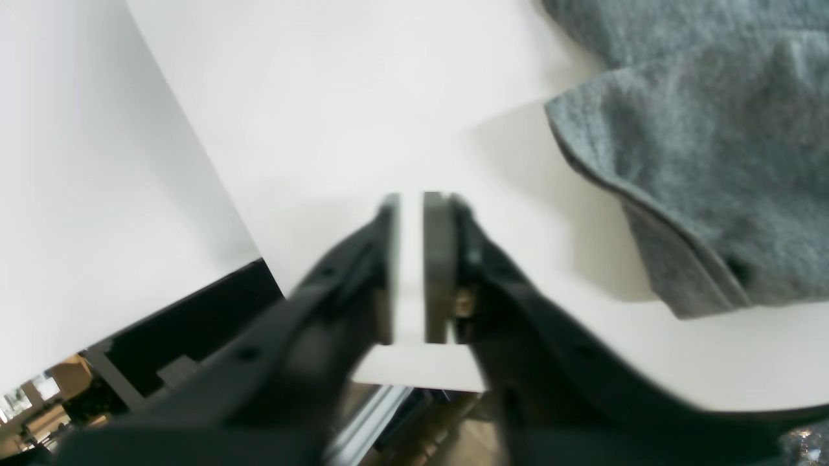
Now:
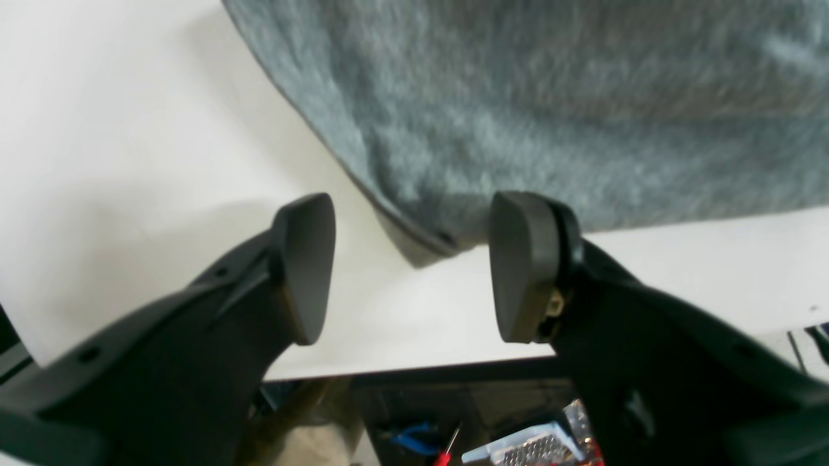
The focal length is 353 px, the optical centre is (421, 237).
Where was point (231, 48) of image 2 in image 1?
[504, 144]
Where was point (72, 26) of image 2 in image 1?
[373, 132]
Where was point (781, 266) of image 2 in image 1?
out of view
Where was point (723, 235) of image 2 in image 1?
out of view
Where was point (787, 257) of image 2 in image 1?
out of view
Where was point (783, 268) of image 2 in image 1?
out of view
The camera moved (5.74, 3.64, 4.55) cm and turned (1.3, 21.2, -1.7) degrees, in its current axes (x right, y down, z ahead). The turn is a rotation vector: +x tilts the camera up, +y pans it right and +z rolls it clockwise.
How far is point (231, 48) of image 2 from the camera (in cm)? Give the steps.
In image 1: (504, 144)
Lens distortion: small
Without the rotation = (504, 144) rotated by (-1.3, -21.2, 1.7) degrees = (374, 155)
Shift in x = 374 - 231 = 143 px
Pixels from centre = 374 - 421 = -47 px
Depth = (focal length * move right - pixels from centre * move ahead) / shift = (353 * 5.74 - (-47) * 4.55) / 143 = (2026.22 - (-213.85)) / 143 = 2240.07 / 143 = 15.7 cm
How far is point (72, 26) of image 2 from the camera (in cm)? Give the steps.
In image 1: (373, 132)
Lens distortion: too large to triangulate
Depth ≈ 17.2 cm
